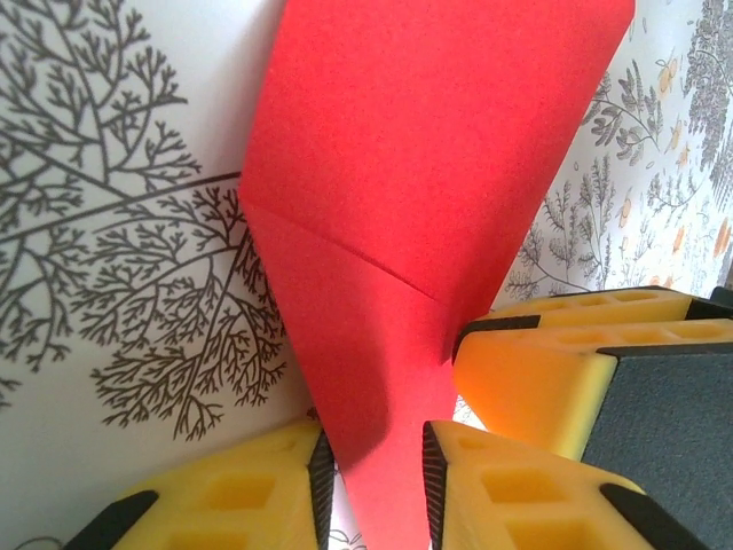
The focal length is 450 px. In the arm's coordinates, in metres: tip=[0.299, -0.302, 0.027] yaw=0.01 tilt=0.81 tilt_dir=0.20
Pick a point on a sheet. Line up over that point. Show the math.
Sheet: at (401, 229)
Spot straight below the gripper: (347, 419)
Error right in the picture ~ 0.017 m
Error up in the picture ~ 0.041 m
Picture right, in the arm's axes = (cos(yaw), sin(yaw)) = (cos(0.01), sin(0.01)) = (1.000, 0.010)
Picture up, in the arm's axes = (-sin(yaw), cos(yaw)) = (-0.010, 1.000)
Move = error right * picture right + error up * picture up = 0.017 * (1.000, 0.010) + 0.041 * (-0.010, 1.000) = (0.017, 0.041) m
Target = tip + move = (0.299, -0.302) + (0.017, 0.041) = (0.316, -0.261) m
Distance to move = sqrt(0.017**2 + 0.041**2) = 0.044 m
Lined up before moving (within 0.02 m)? 0.044 >= 0.02, so no
